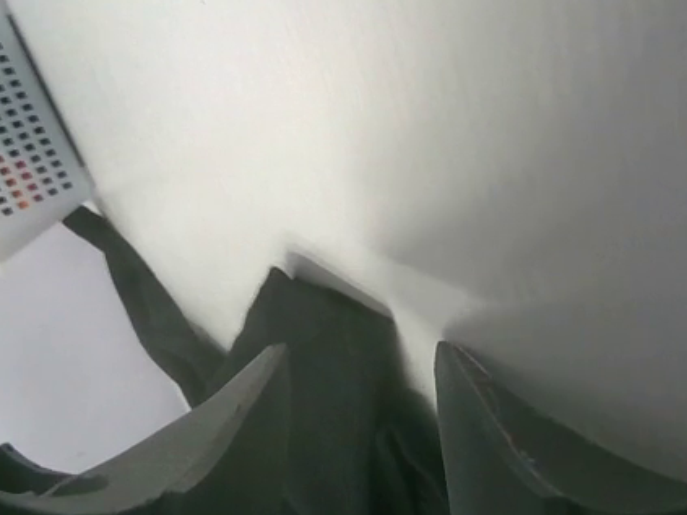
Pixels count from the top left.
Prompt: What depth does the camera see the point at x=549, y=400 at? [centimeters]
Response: 12.6 cm.

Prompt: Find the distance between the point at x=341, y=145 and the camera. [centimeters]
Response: 15.2 cm.

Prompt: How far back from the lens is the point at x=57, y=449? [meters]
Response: 0.939 m.

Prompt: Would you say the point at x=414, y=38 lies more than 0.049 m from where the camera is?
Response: Yes.

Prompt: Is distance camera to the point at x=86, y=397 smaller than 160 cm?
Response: Yes.

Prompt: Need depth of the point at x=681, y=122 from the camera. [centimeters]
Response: 7.9 cm.

